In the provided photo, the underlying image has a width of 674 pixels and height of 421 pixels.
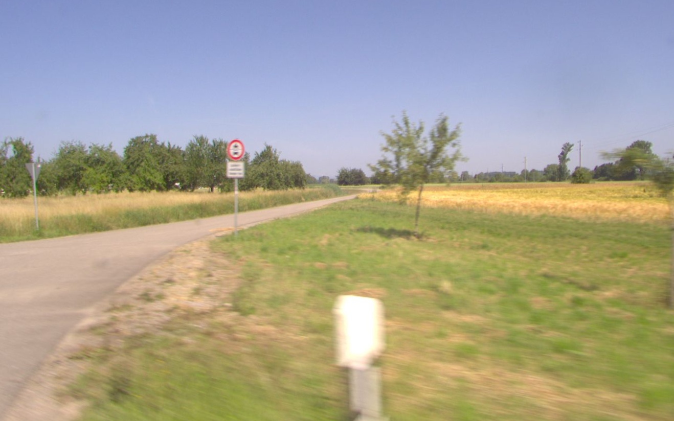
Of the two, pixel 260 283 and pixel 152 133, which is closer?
pixel 260 283

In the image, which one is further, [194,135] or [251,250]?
[194,135]

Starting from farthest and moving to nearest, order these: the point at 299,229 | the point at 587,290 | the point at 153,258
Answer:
the point at 299,229 → the point at 153,258 → the point at 587,290

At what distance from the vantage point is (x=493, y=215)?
28308 millimetres

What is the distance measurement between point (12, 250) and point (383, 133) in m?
11.5

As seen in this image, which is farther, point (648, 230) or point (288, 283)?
point (648, 230)

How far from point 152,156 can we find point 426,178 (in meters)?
60.4

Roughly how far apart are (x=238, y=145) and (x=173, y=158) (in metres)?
63.3

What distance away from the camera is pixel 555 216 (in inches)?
1000

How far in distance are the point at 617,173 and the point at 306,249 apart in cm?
744

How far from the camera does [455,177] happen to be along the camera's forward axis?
1816 centimetres

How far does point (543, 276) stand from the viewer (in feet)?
37.0

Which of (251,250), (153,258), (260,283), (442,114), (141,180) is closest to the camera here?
(260,283)

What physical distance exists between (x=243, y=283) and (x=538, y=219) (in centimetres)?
2017

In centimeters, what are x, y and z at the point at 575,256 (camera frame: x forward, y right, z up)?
(1600, 767, -142)

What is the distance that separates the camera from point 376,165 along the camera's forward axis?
17.9m

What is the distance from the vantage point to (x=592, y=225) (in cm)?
2178

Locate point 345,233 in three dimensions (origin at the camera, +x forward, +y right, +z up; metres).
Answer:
(18.02, 0.33, -0.79)

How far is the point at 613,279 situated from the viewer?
467 inches

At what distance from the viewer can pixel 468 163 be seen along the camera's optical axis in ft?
56.9

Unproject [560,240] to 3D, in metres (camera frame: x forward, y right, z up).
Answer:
(18.53, 8.34, -1.10)

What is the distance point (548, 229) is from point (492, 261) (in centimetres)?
946

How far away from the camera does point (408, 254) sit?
13843 millimetres
